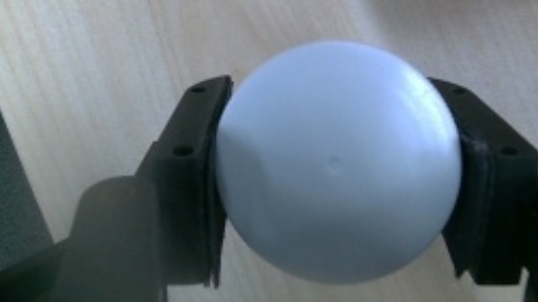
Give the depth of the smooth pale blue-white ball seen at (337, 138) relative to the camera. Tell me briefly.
The smooth pale blue-white ball seen at (337, 138) lies at roughly 0.076 m from the camera.
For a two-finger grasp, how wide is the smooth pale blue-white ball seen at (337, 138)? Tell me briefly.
Width-wise, the smooth pale blue-white ball seen at (337, 138) comes in at 0.041 m.
